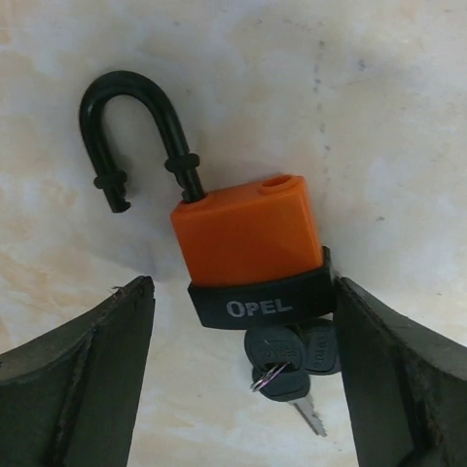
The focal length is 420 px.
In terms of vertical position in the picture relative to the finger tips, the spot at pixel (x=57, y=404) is further down.
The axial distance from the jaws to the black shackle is 2.9 centimetres.
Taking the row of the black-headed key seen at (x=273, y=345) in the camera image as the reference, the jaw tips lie above it.
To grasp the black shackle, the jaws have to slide left.
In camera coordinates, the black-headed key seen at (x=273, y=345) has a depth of 14.5 centimetres.
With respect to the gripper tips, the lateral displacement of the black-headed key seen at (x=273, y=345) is 1.1 centimetres to the right.
